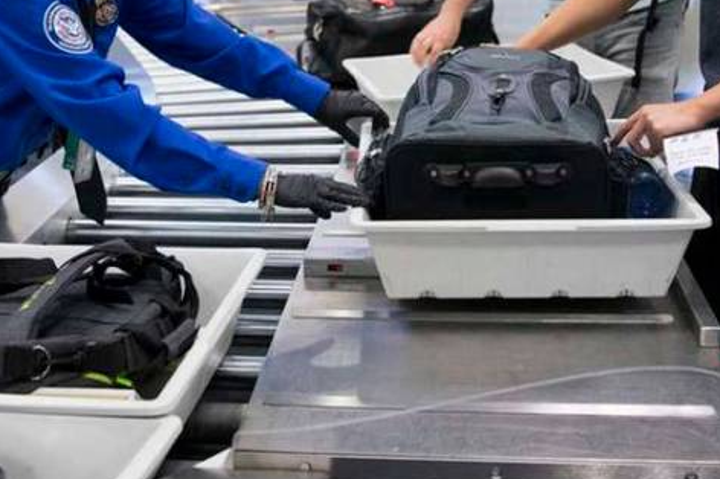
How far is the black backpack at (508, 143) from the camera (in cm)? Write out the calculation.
Edge pixels: (362, 156), (624, 153)
Real size: about 31.0 cm
Apparent size = sqrt((624 - 362)^2 + (156 - 153)^2) = 262 px
Focal length: about 1290 px
Depth = focal length * real size / apparent size = 1290 * 31.0 / 262 = 152.6 cm
